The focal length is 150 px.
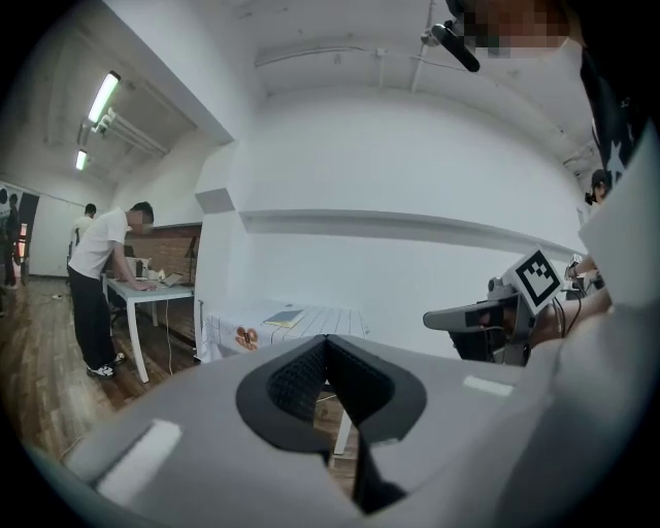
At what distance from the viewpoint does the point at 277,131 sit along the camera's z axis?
1.07m

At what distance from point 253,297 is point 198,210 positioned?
1025 millimetres

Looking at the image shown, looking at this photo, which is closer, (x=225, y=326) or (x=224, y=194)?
(x=225, y=326)

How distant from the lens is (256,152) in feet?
3.54

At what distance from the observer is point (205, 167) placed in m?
0.97

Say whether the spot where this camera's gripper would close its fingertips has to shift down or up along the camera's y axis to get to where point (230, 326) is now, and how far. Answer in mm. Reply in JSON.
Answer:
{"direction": "down", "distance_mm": 233}

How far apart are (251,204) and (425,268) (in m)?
1.37

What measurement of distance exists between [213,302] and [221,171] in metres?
1.01

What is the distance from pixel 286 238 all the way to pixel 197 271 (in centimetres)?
82.5

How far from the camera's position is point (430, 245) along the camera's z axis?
102.7 cm

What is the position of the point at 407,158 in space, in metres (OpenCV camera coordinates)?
(0.554, -0.742, 0.915)

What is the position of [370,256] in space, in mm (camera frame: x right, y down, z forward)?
(292, -45, 1084)

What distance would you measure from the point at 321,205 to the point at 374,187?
0.37 metres

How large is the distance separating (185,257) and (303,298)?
125.6cm

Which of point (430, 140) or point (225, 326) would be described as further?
point (430, 140)

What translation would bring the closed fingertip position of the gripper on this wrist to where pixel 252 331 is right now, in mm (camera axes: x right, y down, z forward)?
(-337, 240, 478)

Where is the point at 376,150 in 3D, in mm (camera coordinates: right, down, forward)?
(338, -808, 946)

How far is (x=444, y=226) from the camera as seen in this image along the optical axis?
1011mm

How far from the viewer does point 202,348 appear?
1.897 ft

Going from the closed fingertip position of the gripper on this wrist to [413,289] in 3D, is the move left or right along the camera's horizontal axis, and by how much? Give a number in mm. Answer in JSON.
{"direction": "right", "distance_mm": 593}

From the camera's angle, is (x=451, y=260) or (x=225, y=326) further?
(x=451, y=260)

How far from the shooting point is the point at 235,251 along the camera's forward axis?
3.579 feet

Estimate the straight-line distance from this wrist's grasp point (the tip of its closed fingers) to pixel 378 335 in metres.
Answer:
1.12

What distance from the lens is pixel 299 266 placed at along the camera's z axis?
114.7 cm

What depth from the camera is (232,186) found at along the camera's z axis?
0.97m
